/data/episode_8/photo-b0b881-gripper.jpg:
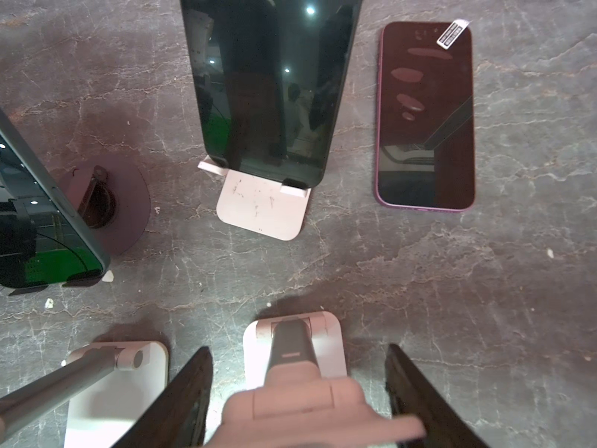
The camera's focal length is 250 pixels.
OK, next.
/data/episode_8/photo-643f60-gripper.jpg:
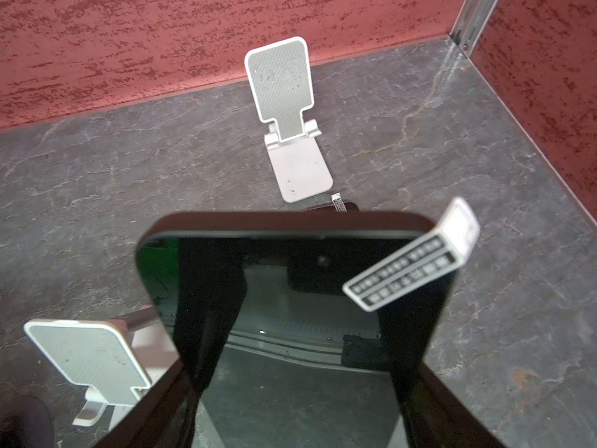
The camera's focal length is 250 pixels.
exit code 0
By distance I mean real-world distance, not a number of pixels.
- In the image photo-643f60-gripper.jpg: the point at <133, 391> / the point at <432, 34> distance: 63.2 cm
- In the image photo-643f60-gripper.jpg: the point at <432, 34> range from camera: 45.7 cm
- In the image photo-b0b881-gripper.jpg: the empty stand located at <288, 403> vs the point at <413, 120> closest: the empty stand located at <288, 403>
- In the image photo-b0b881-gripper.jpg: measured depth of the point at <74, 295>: 19.0 cm
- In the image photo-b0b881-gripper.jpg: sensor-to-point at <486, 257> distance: 18.4 cm
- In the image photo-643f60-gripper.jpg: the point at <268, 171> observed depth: 33.9 cm
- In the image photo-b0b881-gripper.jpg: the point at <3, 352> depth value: 18.5 cm
